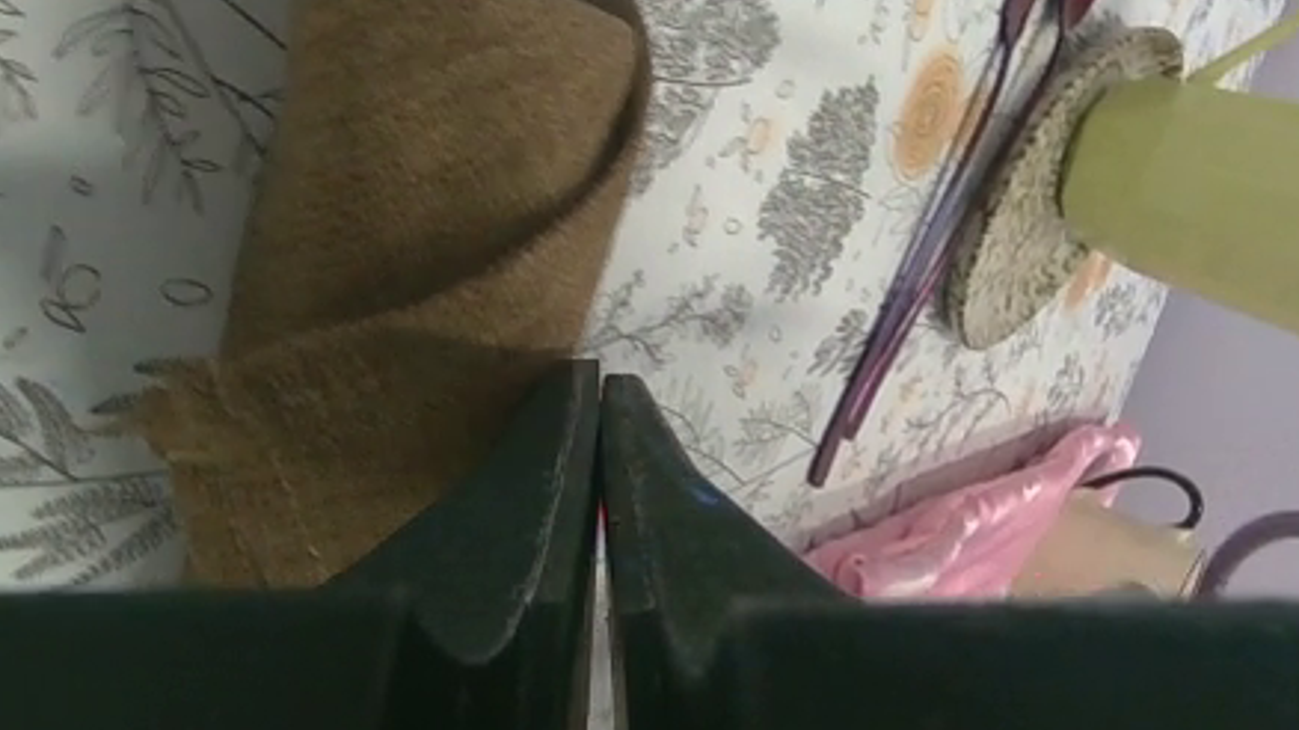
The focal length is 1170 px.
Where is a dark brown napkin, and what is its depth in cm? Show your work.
Position in the image: (470, 69)
Opposite edges: (273, 145), (608, 234)
Size in pixels = sqrt((608 - 273)**2 + (234 - 145)**2) = 347 px
Real size ~ 4.2 cm
Distance from the camera = focal length * real size / size in pixels = 1170 * 4.2 / 347 = 14.2 cm
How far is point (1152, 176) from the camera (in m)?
0.43
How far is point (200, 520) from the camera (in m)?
0.15
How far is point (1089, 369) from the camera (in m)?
0.66
